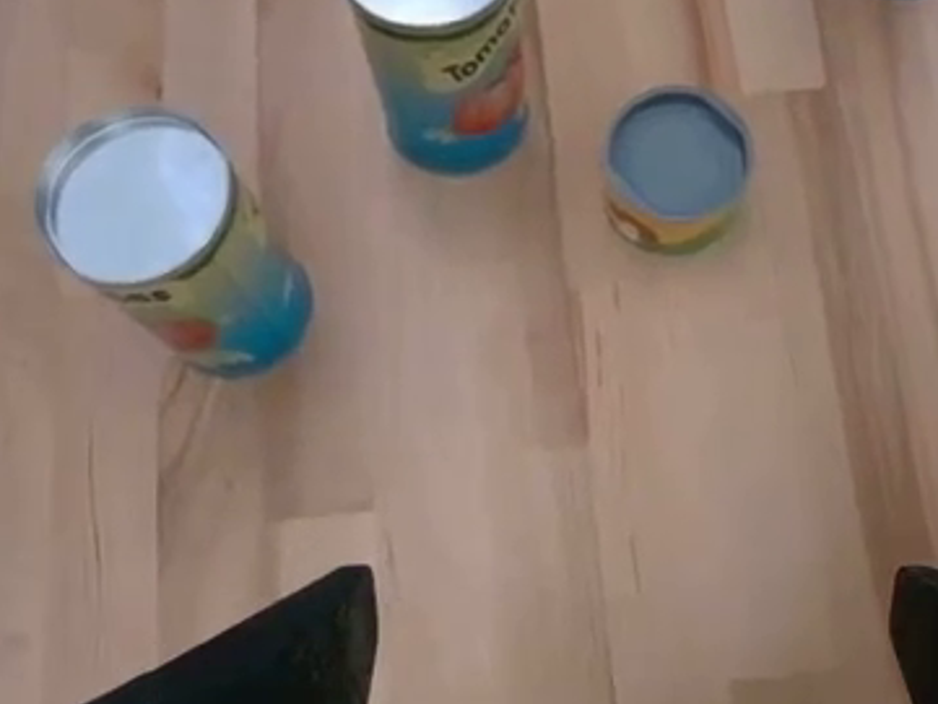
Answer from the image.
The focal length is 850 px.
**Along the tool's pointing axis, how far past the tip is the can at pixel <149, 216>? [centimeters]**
~20.1 cm

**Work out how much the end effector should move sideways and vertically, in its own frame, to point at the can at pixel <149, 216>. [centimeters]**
15.5 cm left and 3.1 cm up

